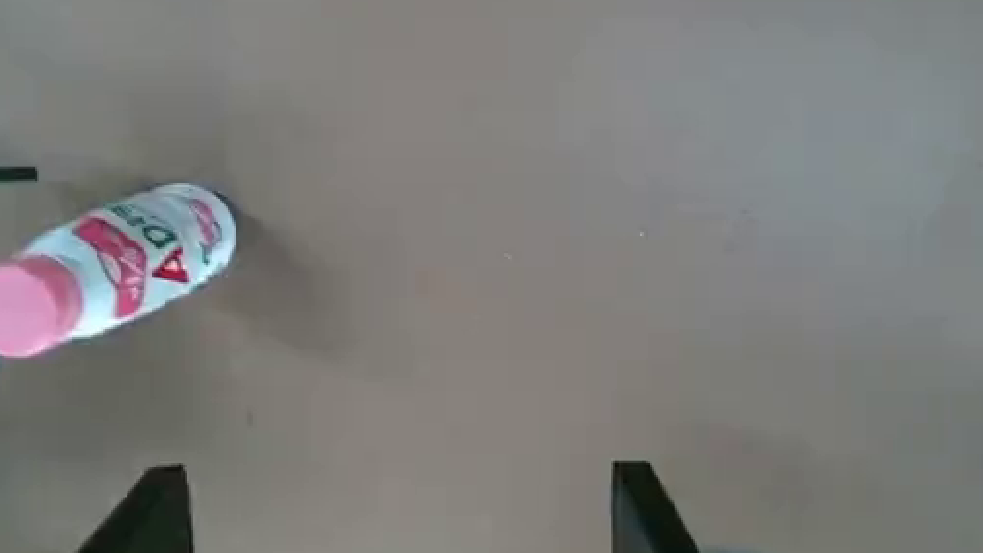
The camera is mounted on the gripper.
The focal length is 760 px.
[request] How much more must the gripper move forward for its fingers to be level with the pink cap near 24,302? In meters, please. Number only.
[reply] 0.144
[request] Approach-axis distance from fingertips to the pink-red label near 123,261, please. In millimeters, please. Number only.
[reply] 189
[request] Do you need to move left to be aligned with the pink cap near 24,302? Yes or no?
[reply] yes
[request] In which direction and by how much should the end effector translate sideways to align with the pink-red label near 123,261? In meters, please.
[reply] left 0.141
